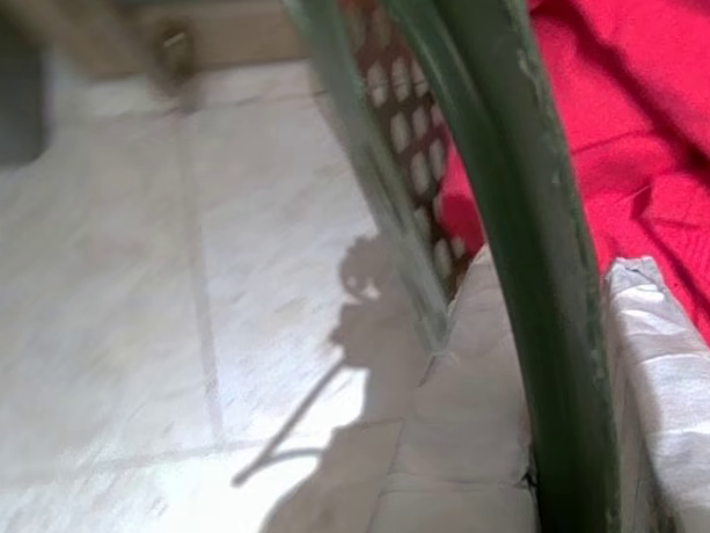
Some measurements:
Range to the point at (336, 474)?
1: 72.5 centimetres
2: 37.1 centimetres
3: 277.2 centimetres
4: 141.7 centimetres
1
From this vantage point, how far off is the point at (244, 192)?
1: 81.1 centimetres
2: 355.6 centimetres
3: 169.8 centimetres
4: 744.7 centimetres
1
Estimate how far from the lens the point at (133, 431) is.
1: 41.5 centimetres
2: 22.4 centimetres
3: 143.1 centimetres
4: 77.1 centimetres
4
